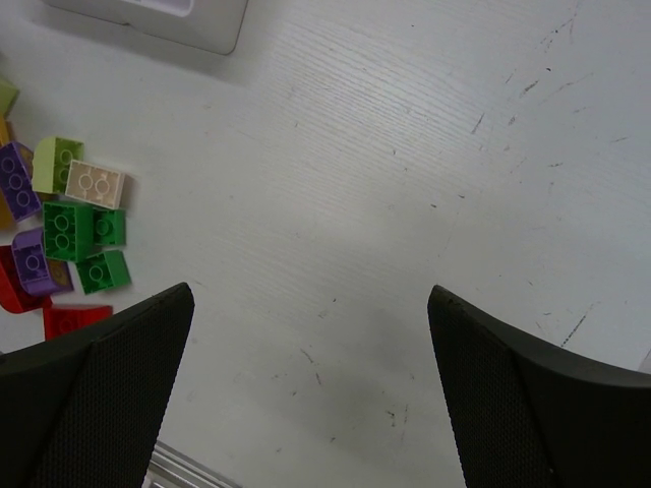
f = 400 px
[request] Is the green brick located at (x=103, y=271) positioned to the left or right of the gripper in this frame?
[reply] left
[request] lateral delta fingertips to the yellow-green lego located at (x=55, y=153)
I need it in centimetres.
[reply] left by 21.9 cm
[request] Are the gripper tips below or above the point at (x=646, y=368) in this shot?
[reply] above
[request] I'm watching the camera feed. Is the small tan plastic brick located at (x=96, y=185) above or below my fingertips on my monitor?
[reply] above
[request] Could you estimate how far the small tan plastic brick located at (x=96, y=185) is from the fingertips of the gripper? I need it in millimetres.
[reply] approximately 271 mm
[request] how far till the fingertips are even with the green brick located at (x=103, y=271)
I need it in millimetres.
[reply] approximately 117 mm
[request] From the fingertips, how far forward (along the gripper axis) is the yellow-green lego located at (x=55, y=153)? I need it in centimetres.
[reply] approximately 18.5 cm
